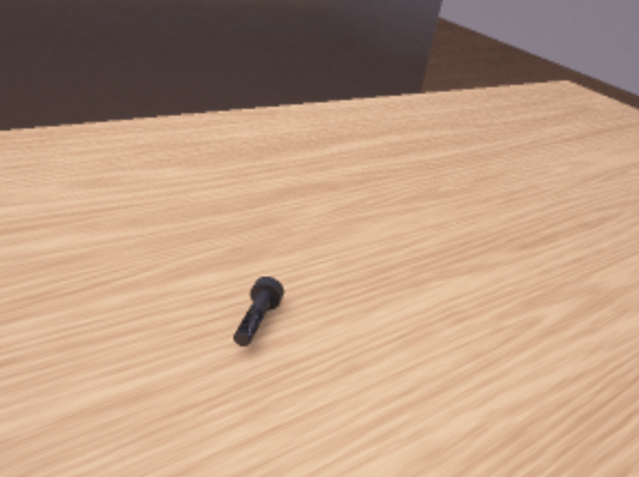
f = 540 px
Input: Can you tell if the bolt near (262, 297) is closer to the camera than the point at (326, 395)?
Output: No
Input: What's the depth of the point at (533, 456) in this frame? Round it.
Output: Around 20 cm.
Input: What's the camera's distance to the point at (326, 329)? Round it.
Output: Roughly 26 cm.
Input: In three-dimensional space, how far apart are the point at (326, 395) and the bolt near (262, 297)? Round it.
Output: approx 6 cm
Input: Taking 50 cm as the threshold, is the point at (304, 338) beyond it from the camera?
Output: No
